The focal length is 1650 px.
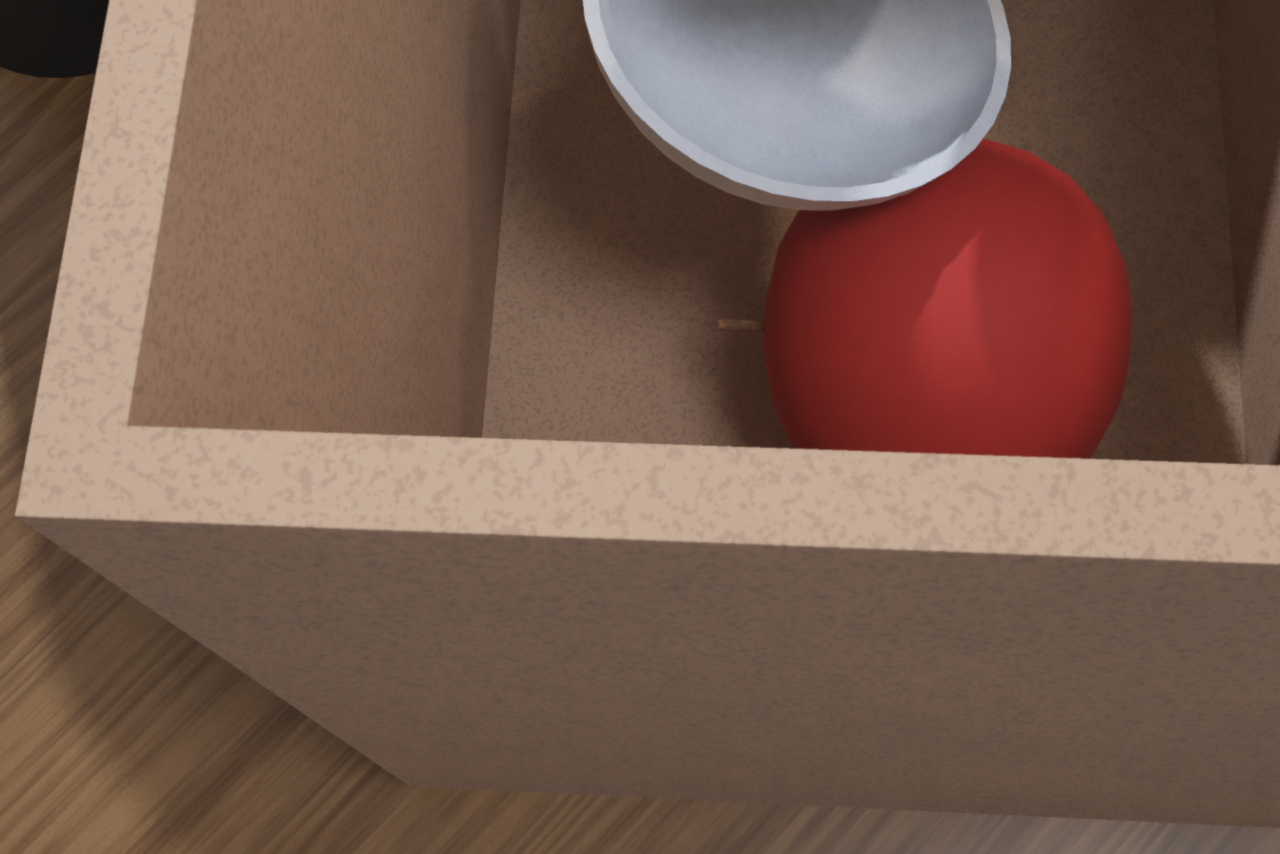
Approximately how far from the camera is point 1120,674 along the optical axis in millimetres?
212

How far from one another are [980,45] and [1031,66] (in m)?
0.096

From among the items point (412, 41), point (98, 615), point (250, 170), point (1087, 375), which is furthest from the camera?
point (98, 615)

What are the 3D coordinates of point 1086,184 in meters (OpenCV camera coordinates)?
(0.111, -0.060, 0.411)

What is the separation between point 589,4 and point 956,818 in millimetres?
192

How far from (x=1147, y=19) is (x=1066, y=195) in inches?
4.74

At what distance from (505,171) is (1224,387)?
184 mm

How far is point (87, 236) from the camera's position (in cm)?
17.6

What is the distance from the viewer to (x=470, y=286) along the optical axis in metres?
0.373

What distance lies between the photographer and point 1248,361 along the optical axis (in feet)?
1.268

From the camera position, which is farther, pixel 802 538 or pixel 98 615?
pixel 98 615

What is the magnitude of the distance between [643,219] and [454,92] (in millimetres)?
81

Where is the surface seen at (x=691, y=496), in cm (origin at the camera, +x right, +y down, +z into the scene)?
(0.5, 0.7, 16.3)

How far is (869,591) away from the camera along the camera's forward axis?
0.581ft

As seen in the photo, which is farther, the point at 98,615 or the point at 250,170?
the point at 98,615

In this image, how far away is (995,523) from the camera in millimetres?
161

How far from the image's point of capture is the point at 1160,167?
1.351 ft

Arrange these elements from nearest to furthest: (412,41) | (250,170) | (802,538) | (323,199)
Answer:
(802,538), (250,170), (323,199), (412,41)

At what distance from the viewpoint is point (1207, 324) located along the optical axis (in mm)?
397

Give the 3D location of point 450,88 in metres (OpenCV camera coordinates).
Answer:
(-0.039, -0.070, 0.341)

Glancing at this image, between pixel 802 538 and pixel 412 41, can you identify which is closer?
pixel 802 538

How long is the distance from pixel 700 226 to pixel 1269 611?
0.252 m

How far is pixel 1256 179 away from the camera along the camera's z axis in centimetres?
38.5
